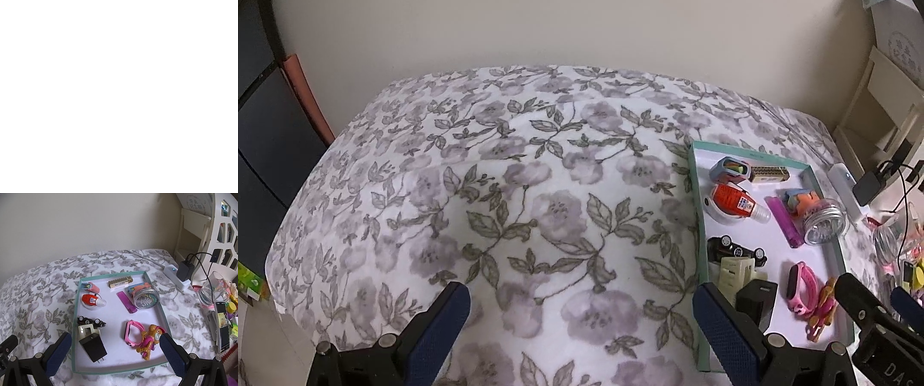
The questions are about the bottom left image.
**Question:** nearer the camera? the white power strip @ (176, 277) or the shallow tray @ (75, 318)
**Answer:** I'd say the shallow tray.

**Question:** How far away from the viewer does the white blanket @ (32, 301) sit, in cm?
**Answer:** About 33.1cm.

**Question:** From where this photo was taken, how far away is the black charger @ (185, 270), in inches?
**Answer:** I'd say 11.4in.

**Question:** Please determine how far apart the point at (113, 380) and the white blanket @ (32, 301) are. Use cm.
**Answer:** Roughly 41.9cm.

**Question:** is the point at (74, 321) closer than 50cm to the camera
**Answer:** Yep.

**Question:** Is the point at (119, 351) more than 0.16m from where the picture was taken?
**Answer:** Yep.

